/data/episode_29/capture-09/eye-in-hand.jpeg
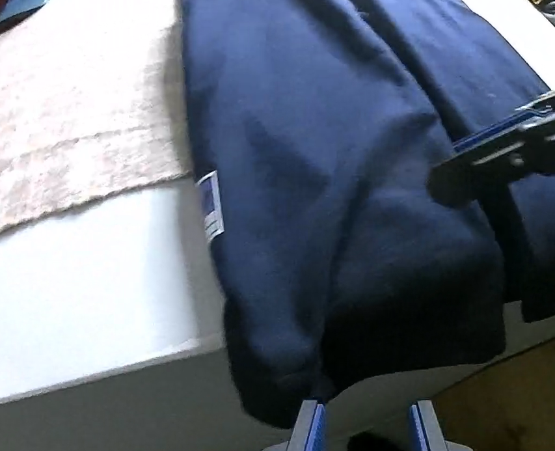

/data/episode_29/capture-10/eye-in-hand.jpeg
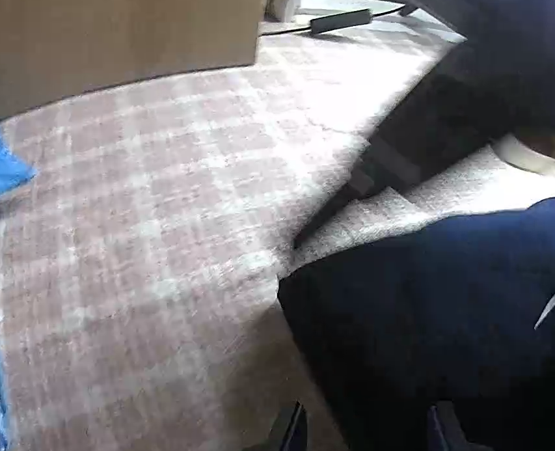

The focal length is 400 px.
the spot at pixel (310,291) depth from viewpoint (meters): 0.17
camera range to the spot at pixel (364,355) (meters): 0.15
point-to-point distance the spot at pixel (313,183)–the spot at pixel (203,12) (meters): 0.19
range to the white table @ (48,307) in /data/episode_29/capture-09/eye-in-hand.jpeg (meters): 0.18
